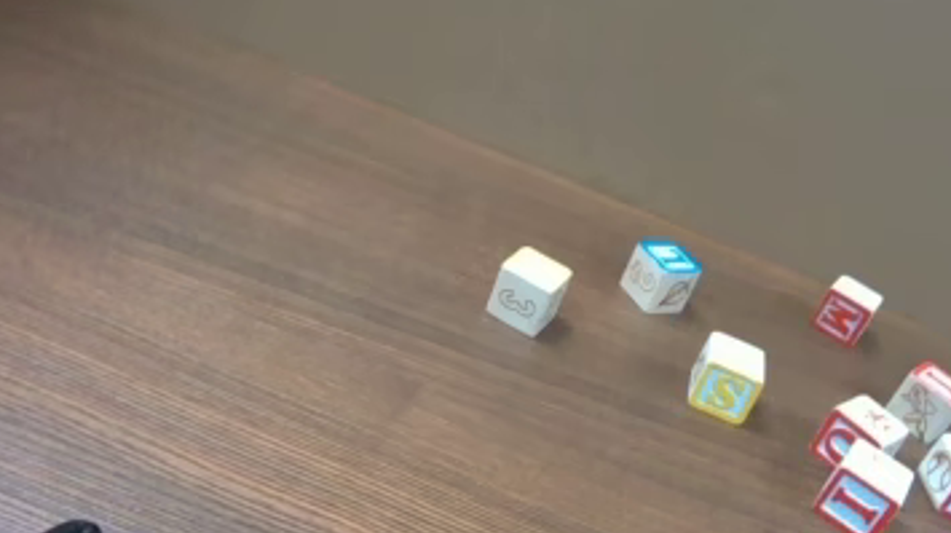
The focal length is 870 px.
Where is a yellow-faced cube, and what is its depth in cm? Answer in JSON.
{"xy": [729, 376], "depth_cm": 43.2}
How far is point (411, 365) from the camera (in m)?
0.401
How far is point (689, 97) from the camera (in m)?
0.586
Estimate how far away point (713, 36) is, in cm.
56.4
